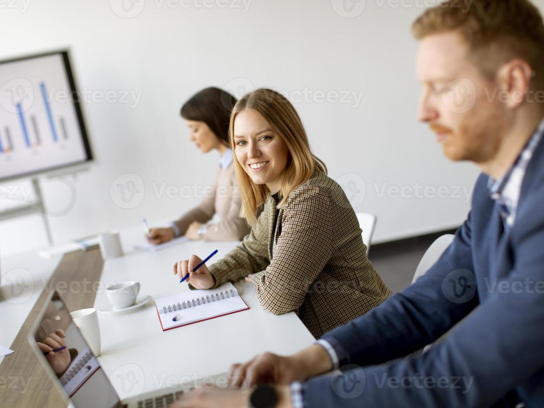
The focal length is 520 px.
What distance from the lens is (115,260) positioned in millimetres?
2254

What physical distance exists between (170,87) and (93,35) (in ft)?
2.10

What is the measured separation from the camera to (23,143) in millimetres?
3503

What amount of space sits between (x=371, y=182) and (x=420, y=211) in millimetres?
523

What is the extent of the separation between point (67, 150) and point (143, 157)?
55 cm

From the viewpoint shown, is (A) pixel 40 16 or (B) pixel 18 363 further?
(A) pixel 40 16

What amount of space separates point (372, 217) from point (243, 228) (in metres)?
0.60

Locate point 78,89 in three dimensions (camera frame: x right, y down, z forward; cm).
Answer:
(-135, -80, 359)

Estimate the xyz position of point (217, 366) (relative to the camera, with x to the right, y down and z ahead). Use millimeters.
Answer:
(-121, 360, 1140)

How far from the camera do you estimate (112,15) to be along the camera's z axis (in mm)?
3701

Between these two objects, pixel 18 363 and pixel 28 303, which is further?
pixel 28 303

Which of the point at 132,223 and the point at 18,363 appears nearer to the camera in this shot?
the point at 18,363

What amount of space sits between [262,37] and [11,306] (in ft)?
9.11

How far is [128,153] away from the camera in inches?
152

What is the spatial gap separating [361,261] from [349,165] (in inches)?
103

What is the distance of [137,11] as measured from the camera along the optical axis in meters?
3.74

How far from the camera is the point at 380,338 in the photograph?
41.2 inches

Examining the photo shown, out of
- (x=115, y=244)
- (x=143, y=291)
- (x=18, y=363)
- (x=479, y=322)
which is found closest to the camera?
(x=479, y=322)

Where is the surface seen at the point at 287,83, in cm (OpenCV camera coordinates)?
(12, -94, 401)

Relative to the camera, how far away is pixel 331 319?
59.7 inches

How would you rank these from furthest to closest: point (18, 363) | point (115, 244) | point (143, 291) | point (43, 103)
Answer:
point (43, 103)
point (115, 244)
point (143, 291)
point (18, 363)

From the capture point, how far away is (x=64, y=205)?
3.82m

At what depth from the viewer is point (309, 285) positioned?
4.87ft
